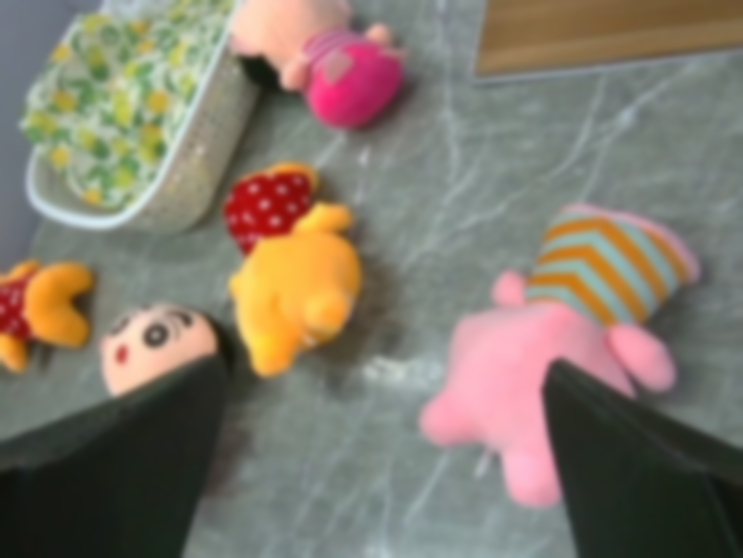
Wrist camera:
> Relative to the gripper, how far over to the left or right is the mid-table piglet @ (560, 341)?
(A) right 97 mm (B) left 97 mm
(A) right 97 mm
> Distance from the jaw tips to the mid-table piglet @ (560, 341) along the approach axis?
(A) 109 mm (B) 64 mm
(A) 109 mm
